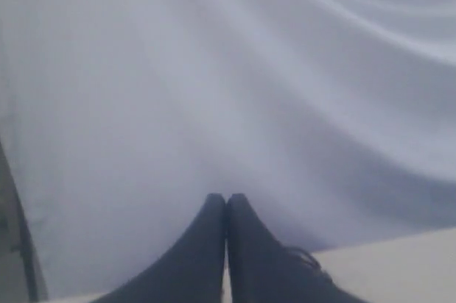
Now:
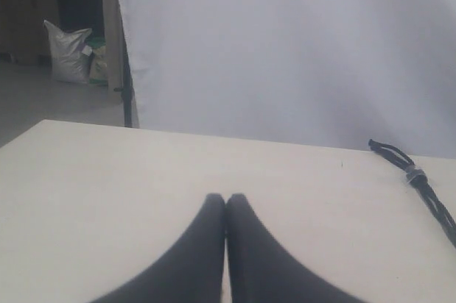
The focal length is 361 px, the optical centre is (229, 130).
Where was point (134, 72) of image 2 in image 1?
[32, 225]
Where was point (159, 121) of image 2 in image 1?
[67, 271]
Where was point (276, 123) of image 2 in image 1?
hidden
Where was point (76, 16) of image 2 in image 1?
out of view
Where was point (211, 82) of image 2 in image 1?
[117, 217]
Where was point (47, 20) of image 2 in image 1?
out of view
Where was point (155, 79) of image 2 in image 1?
[57, 227]
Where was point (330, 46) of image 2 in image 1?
[224, 160]
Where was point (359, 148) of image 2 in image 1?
hidden
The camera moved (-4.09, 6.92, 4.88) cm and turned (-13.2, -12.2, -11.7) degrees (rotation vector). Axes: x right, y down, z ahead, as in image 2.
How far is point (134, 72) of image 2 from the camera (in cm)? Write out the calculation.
In image 1: (32, 225)
Lens distortion: small
Without the rotation = (32, 225) rotated by (13.2, 12.2, 11.7) degrees = (120, 106)
Parallax in y = 106 - 72 = 34 px
Pixels from centre = 106 - 130 = -24 px
Depth = (focal length * move down - pixels from centre * move ahead) / parallax = (361 * 6.92 - (-24) * 4.88) / 34 = (2498.12 - (-117.12)) / 34 = 2615.24 / 34 = 76.9 cm
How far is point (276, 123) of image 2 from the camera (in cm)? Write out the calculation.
In image 1: hidden, so can't triangulate
Depth: about 80.7 cm
